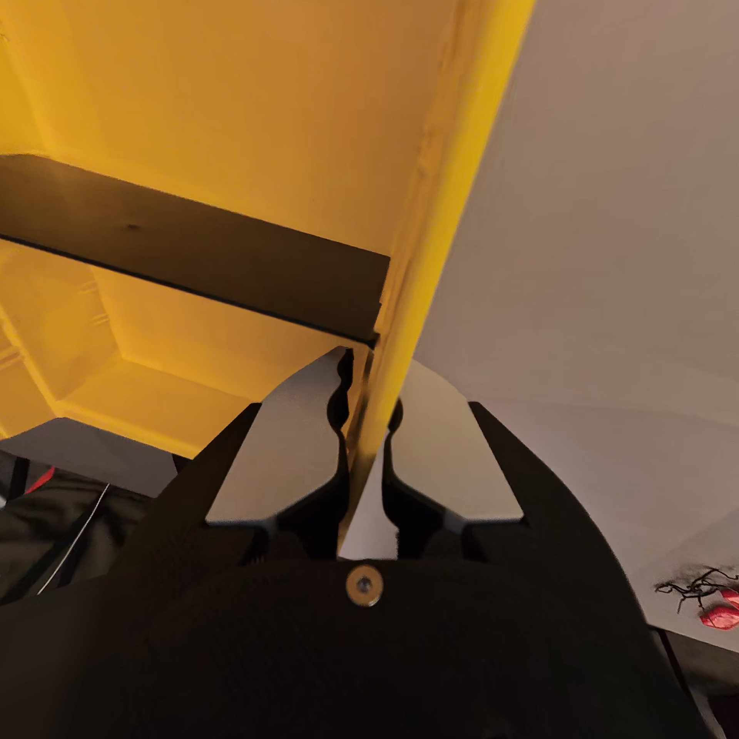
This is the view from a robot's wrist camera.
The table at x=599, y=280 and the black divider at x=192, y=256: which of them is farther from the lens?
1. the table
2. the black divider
1
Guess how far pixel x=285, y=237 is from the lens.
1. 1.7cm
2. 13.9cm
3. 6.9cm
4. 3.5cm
2
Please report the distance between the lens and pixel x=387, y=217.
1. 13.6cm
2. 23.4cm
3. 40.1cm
1
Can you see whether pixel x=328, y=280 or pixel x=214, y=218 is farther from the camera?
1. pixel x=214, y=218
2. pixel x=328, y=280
1
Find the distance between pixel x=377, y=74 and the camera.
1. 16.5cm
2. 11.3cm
2
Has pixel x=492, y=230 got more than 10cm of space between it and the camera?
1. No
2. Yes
2
